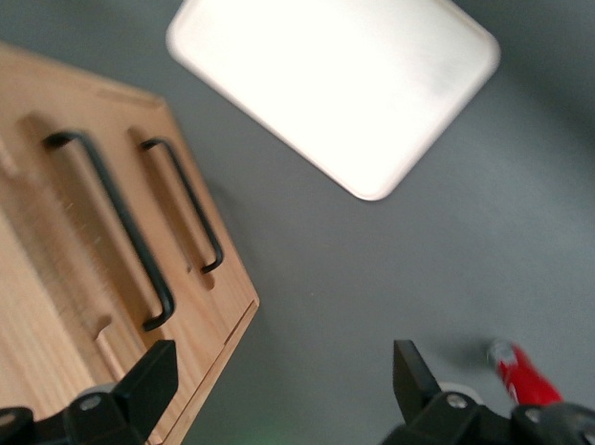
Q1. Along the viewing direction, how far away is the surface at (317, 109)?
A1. around 20.5 in

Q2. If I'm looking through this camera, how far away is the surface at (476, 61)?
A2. around 19.1 in

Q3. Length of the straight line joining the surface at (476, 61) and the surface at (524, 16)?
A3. around 3.1 in

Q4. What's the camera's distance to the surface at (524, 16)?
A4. around 18.4 in

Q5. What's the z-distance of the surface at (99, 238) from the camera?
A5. around 11.7 in

